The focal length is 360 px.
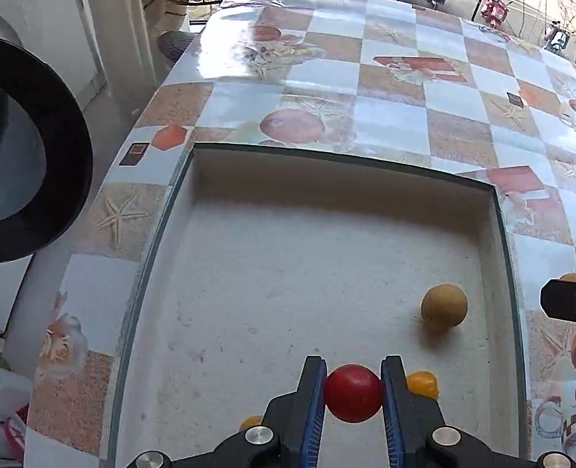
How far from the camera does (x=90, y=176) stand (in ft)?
1.71

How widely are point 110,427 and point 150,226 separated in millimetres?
138

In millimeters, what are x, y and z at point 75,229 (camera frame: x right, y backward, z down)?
(-599, -886, -28)

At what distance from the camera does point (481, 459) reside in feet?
0.18

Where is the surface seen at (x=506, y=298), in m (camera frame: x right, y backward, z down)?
(0.128, -0.182, 0.037)

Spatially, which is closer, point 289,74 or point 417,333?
point 417,333

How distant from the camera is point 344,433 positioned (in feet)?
0.55

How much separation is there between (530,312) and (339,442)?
0.16 meters

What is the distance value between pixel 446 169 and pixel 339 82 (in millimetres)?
137

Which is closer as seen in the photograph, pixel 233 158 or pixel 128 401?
pixel 128 401

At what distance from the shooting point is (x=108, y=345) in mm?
199

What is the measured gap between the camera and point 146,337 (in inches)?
7.47

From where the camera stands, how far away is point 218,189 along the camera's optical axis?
0.834 ft

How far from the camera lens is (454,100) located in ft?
1.05

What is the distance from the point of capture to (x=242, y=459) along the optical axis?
6.5 centimetres

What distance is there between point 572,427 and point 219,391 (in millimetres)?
232

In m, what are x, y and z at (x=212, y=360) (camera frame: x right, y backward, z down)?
(-0.044, -0.192, 0.069)

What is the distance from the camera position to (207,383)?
0.605 ft

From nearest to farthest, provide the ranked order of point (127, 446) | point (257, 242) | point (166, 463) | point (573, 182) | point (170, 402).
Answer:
point (166, 463), point (127, 446), point (170, 402), point (257, 242), point (573, 182)

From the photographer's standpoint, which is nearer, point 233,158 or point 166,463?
point 166,463

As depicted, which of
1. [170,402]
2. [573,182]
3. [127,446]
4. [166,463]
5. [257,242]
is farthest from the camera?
[573,182]

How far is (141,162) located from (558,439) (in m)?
0.37

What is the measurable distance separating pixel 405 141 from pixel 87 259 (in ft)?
0.87
